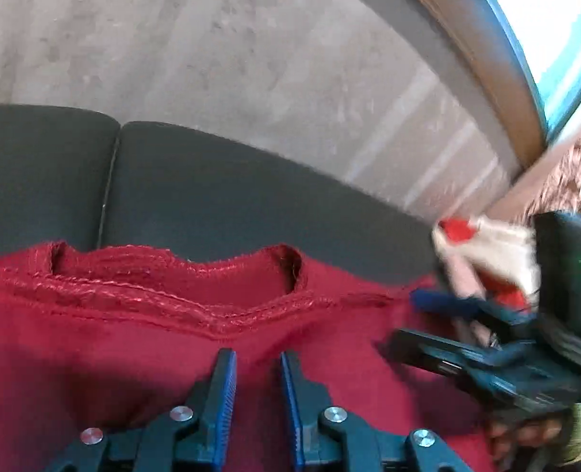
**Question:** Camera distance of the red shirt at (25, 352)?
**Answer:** 0.072 metres.

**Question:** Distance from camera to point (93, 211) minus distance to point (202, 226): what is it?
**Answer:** -0.046 metres.

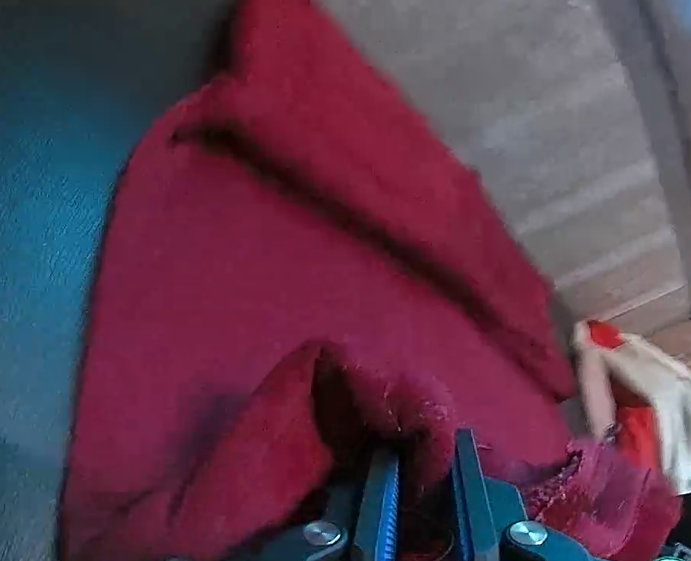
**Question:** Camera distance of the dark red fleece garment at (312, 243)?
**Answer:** 0.224 metres.

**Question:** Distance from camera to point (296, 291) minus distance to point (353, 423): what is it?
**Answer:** 0.090 metres.

